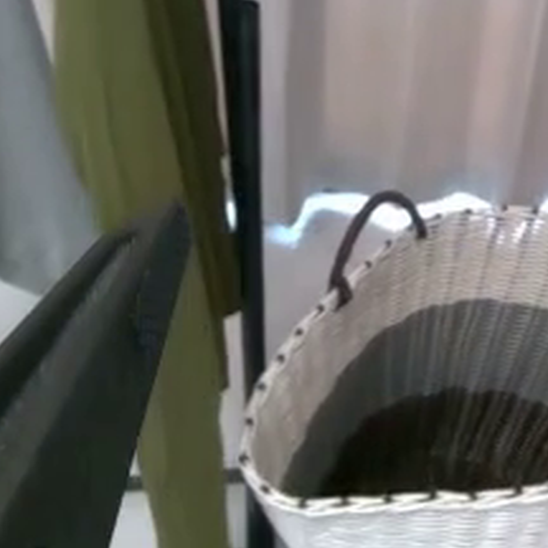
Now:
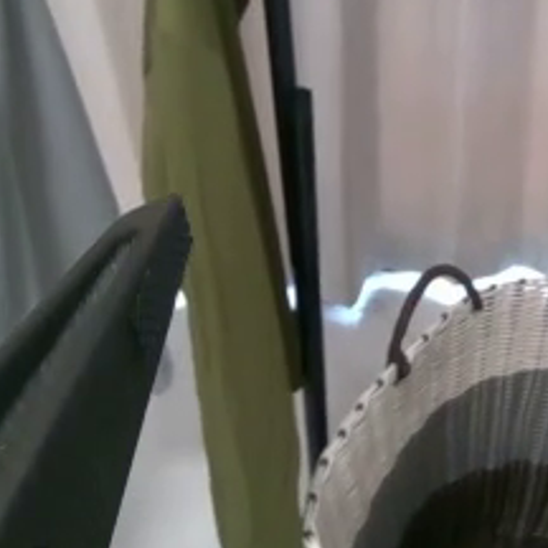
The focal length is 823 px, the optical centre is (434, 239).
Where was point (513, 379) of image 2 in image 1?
[453, 308]
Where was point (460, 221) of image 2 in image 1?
[405, 145]
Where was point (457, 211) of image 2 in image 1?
[403, 135]
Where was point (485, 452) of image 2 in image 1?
[422, 379]
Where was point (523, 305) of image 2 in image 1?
[468, 235]
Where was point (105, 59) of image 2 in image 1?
out of view
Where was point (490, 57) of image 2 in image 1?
out of view
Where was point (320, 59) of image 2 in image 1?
out of view
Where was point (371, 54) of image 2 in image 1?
out of view
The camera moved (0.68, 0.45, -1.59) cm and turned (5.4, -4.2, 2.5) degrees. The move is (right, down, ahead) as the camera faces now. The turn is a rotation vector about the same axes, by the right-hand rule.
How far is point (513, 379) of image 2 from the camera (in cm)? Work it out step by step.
In image 1: (453, 308)
Lens distortion: small
Without the rotation = (453, 308) rotated by (-5.4, 4.2, -2.5) degrees = (519, 385)
Shift in x = 519 - 513 = 6 px, too small to triangulate
Estimated depth ≈ 100.0 cm
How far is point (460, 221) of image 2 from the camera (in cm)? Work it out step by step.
In image 1: (405, 145)
Lens distortion: small
Without the rotation = (405, 145) rotated by (-5.4, 4.2, -2.5) degrees = (463, 223)
Shift in x = 463 - 460 = 3 px, too small to triangulate
Estimated depth ≈ 157.6 cm
